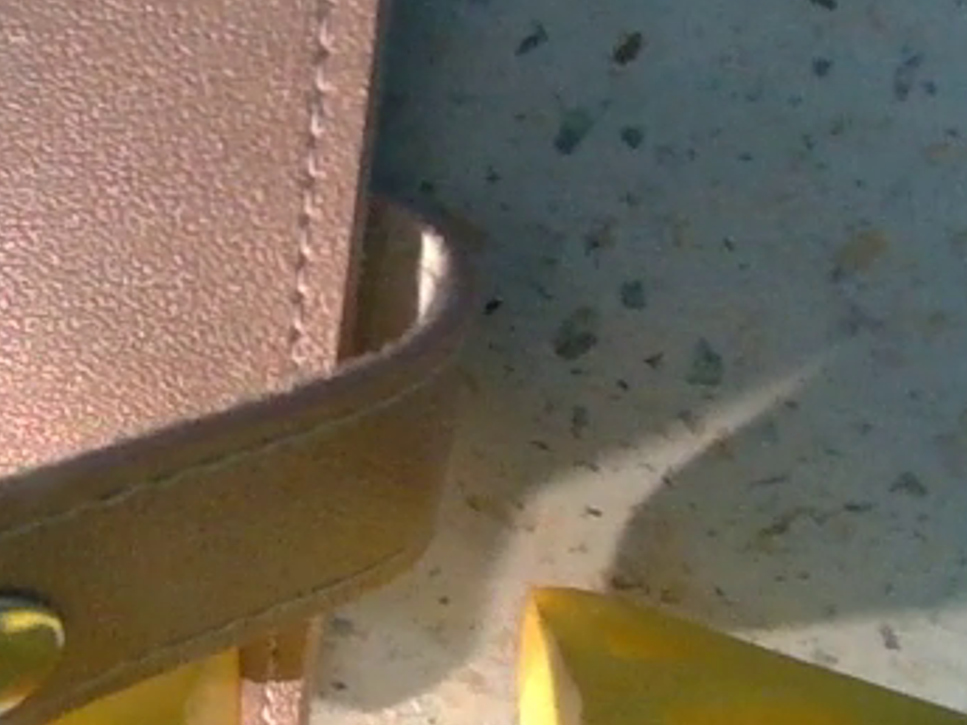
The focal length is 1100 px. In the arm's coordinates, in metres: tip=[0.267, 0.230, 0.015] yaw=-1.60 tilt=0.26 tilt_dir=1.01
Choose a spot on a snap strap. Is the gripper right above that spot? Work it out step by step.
Snap strap: at (105, 563)
Spot straight below the gripper: (391, 602)
Error right in the picture ≈ -0.009 m
Error up in the picture ≈ 0.026 m
Picture right, in the arm's axes = (cos(yaw), sin(yaw)) = (cos(-1.60), sin(-1.60)) = (-0.029, -1.000)
Picture up, in the arm's axes = (-sin(yaw), cos(yaw)) = (1.000, -0.029)
Move = error right × picture right + error up × picture up = -0.009 × (-0.029, -1.000) + 0.026 × (1.000, -0.029) = (0.026, 0.008) m
Goal = tip + move = (0.267, 0.230) + (0.026, 0.008) = (0.293, 0.238) m
Distance to move = √(0.026² + 0.008²) = 0.027 m
Lined up (within 0.02 m)? 0.027 ≥ 0.02, so no
